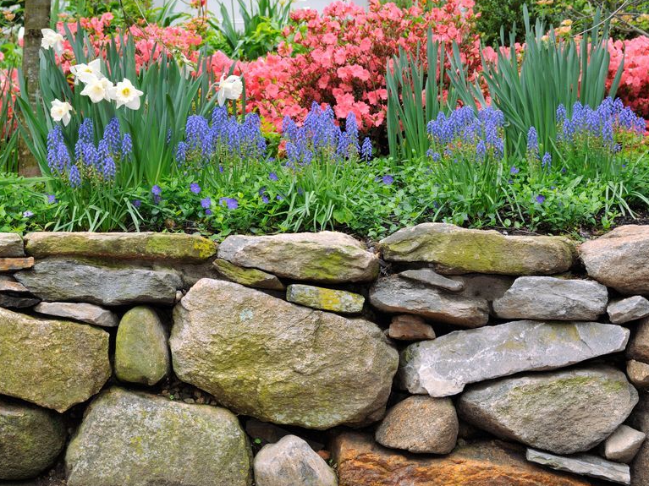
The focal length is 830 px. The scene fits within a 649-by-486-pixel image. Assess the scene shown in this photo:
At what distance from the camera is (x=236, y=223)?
126 inches

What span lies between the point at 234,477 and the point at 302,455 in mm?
259

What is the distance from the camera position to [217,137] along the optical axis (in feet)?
11.4

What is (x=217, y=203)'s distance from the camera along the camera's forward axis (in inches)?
126

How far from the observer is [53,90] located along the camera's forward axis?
3.47 m

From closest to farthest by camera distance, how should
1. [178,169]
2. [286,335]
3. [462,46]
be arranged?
[286,335]
[178,169]
[462,46]

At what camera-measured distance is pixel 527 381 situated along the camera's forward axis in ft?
9.74

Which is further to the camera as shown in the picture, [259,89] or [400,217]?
[259,89]

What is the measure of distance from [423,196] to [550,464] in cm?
113

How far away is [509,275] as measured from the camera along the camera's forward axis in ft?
9.93

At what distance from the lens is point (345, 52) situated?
472 cm

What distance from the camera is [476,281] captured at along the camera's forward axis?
306 cm

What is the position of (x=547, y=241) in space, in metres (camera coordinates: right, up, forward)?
(0.80, 0.01, 3.01)

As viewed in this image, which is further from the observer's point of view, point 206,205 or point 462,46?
point 462,46

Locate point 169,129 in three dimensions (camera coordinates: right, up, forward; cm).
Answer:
(-65, 48, 349)

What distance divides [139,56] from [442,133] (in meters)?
2.16

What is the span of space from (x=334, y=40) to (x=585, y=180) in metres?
1.87

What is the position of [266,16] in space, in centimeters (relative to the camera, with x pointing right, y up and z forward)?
(-50, 195, 712)

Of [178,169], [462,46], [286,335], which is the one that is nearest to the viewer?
[286,335]

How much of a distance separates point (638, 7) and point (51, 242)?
5.66 m

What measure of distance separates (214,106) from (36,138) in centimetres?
80

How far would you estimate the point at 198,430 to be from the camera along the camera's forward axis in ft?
9.76

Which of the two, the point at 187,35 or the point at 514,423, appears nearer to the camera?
the point at 514,423
